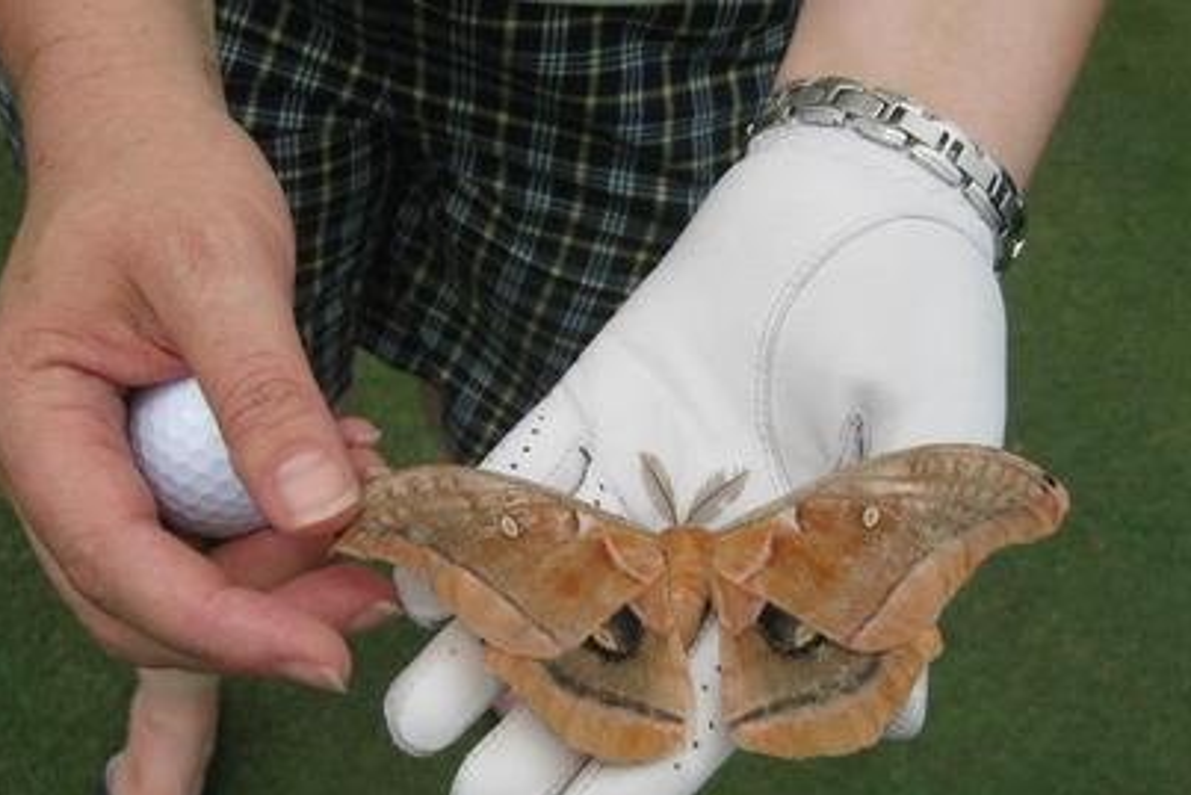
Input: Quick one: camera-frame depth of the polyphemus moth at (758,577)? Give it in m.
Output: 0.434
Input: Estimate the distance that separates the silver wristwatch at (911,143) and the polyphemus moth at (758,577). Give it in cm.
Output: 11.0
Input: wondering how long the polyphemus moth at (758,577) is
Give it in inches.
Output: 5.5
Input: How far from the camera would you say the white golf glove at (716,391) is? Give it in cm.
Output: 48.3
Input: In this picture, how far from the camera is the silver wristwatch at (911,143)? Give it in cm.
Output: 47.8
